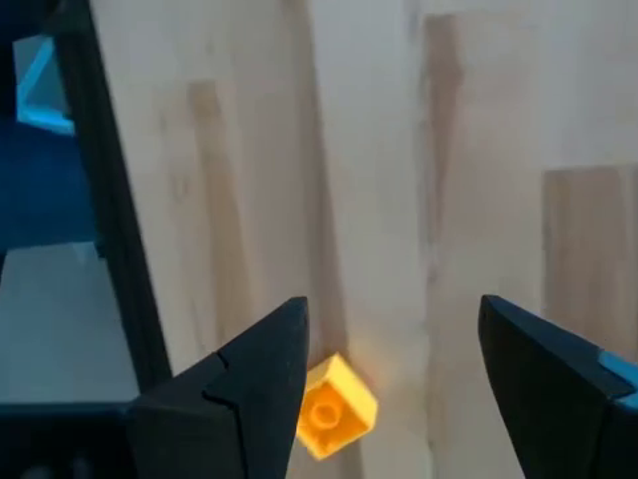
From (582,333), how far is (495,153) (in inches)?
3.44

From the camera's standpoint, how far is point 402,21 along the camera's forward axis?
0.536ft

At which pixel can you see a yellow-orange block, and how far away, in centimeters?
(334,411), 19.0 centimeters

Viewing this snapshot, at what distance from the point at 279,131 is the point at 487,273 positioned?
10.7cm

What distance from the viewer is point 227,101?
186 mm

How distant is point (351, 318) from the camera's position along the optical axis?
0.20m

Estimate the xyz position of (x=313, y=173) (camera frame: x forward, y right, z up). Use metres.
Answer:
(0.185, -0.002, 0.028)

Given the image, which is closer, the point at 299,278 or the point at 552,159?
the point at 552,159

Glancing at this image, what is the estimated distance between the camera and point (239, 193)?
0.20m

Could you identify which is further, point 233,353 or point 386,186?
point 386,186

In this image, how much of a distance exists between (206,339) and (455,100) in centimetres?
16.0

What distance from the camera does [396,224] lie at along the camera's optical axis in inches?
7.18

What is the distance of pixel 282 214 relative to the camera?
0.19 metres

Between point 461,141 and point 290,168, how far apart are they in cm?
7.2

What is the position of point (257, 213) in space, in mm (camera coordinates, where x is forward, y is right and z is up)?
(196, -27, 12)

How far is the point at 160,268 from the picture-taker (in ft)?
0.70

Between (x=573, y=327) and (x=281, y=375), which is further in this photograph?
(x=573, y=327)

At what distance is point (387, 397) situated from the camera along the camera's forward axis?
20.4cm
